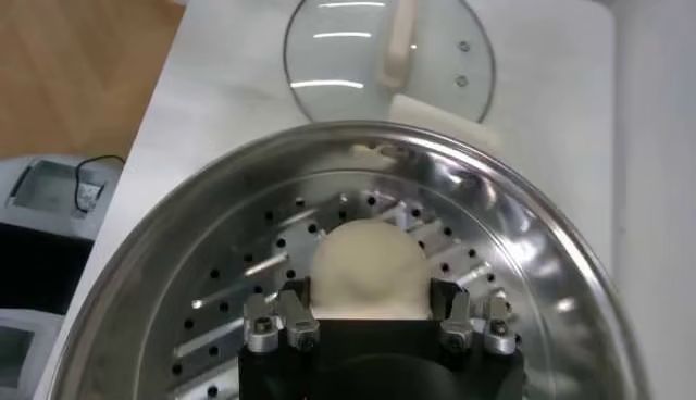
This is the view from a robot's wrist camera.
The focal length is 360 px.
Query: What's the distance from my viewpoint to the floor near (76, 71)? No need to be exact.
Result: Maybe 1.23 meters.
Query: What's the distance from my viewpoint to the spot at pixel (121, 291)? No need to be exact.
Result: Maybe 0.19 meters.
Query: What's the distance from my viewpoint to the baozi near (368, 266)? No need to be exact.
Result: Maybe 0.23 meters.
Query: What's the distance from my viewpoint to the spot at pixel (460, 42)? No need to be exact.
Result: Maybe 0.49 meters.
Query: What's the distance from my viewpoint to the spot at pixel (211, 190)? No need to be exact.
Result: Maybe 0.22 meters.
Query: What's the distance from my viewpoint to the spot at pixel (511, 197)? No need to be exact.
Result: Maybe 0.22 meters.
